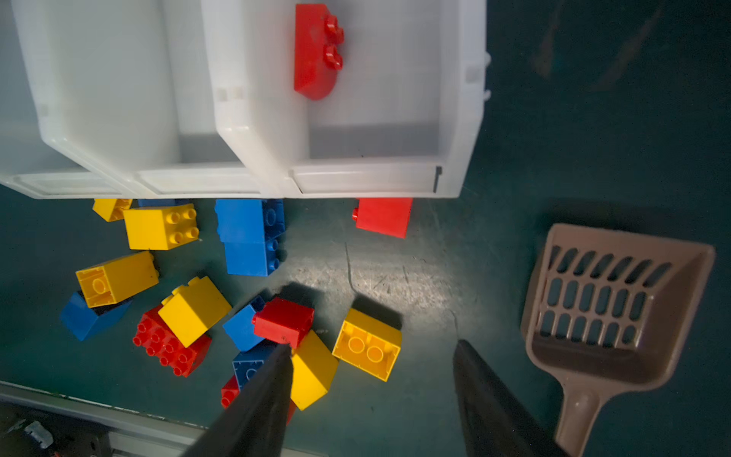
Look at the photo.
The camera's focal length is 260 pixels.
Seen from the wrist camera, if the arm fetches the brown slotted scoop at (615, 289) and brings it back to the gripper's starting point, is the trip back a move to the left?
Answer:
yes
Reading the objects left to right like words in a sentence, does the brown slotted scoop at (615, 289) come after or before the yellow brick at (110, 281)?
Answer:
after
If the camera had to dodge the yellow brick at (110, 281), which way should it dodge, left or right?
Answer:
right
